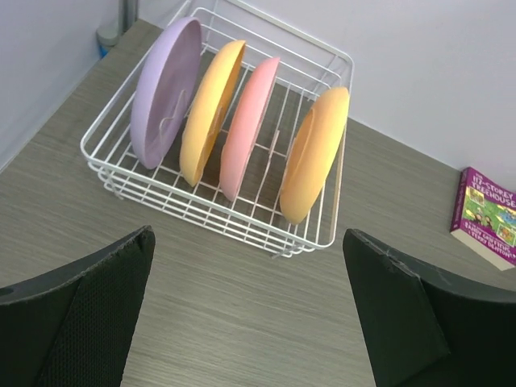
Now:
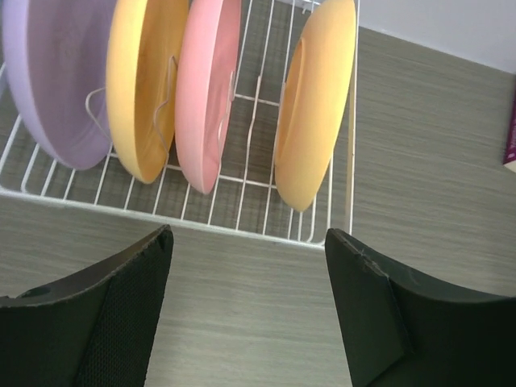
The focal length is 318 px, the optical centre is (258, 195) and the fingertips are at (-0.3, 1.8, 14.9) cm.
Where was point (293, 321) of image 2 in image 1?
[280, 321]
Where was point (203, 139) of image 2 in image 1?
[244, 161]
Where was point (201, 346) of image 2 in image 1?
[204, 326]
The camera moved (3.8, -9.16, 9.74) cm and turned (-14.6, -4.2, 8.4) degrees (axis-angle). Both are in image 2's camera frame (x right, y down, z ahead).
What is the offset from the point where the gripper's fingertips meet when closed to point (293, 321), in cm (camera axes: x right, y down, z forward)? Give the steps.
Same point in image 1: (280, 321)
Lens distortion: small
Corrected for the turn = (280, 321) rotated by (14.6, 4.2, -8.4) degrees = (313, 229)
Parallax in y = 229 − 321 = -92 px
Pixels from centre = 229 − 195 = 34 px
Depth = (focal length × move down − pixels from centre × move ahead) ÷ parallax = (318 × (-9.16) − 34 × 9.74) ÷ (-92) = (-2912.88 − 331.16) ÷ (-92) = -3244.04 ÷ (-92) = 35.3 cm
Right of the camera ≈ 3.9 cm
Down from the camera ≈ 14.1 cm
Offset = (right, down, depth) − fingertips = (3.9, 14.1, 35.3) − (-0.3, 1.8, 14.9) = (4.2, 12.3, 20.4) cm
Would the fingertips close on that exact spot? no
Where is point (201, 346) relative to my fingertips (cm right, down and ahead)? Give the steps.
Same point in image 1: (204, 326)
Lens distortion: small
Corrected for the turn = (204, 326) rotated by (14.6, 4.2, -8.4) degrees = (243, 242)
Parallax in y = 242 − 346 = -104 px
Pixels from centre = 242 − 195 = 47 px
Depth = (focal length × move down − pixels from centre × move ahead) ÷ parallax = (318 × (-9.16) − 47 × 9.74) ÷ (-104) = (-2912.88 − 457.78) ÷ (-104) = -3370.66 ÷ (-104) = 32.4 cm
Right of the camera = (x − centre x) × depth ÷ focal length = (201 − 258) × 32.4 ÷ 318 = -5.8 cm
Down from the camera = (y − centre y) × depth ÷ focal length = (346 − 195) × 32.4 ÷ 318 = 15.4 cm
Offset = (right, down, depth) − fingertips = (-5.8, 15.4, 32.4) − (-0.3, 1.8, 14.9) = (-5.5, 13.6, 17.5) cm
Would the fingertips close on that exact spot? no
